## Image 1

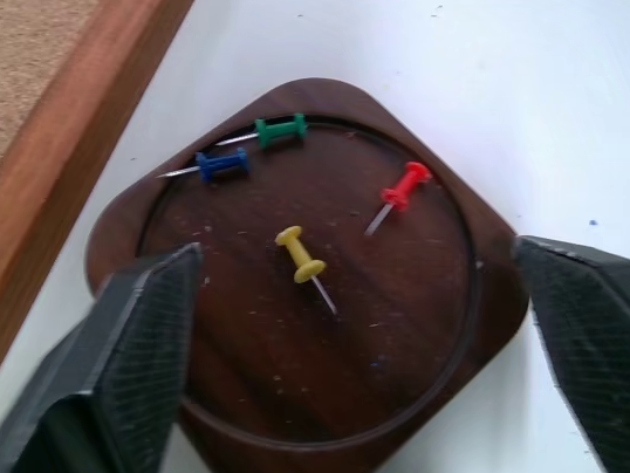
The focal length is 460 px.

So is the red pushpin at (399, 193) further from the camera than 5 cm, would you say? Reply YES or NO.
YES
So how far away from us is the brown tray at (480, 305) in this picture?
11.4 cm
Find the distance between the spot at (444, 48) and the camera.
15.6 cm
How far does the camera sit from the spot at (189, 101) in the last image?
14.3 cm
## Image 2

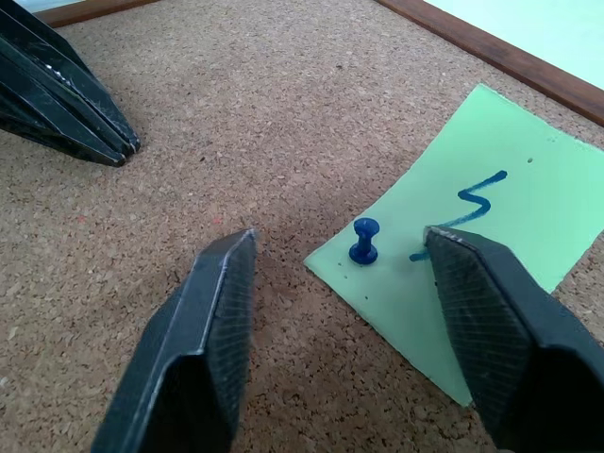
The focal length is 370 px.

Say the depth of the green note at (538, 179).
11.9 cm
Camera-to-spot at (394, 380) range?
8.6 cm
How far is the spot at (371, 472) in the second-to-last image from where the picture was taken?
10.2 cm
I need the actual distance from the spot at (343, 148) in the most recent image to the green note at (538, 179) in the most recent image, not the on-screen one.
6.4 cm
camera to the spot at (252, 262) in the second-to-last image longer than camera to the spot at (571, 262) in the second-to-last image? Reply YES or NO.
YES
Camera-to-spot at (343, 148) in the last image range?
13.4 cm
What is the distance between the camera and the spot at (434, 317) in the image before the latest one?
11.3 cm
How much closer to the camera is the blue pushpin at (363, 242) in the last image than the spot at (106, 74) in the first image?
3.4 cm
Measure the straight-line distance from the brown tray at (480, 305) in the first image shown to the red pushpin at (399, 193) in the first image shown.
3.4 cm
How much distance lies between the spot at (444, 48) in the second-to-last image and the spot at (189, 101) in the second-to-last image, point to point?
8.6 cm
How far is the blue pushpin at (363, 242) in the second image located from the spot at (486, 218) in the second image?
4.1 cm
